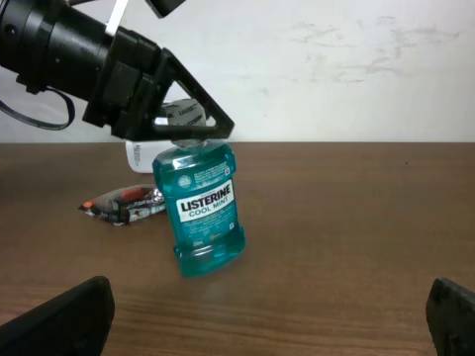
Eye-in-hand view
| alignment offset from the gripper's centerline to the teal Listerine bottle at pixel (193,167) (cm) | left by 6, then down by 4 |
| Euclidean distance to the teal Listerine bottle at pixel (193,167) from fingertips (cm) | 20 |
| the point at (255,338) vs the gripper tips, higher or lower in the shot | lower |
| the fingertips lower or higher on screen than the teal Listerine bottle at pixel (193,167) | lower |
